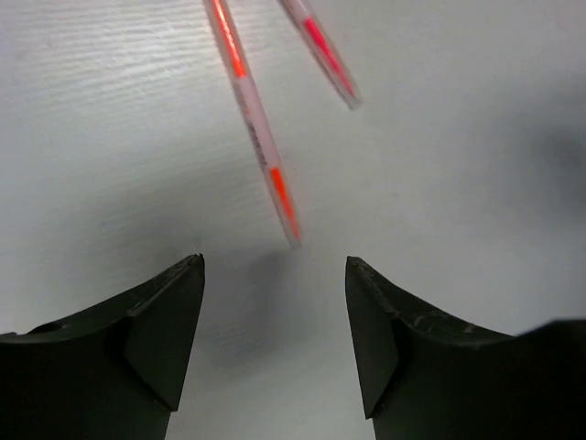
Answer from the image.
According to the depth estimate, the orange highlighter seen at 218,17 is 17.3 cm from the camera.
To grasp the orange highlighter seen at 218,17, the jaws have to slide left.
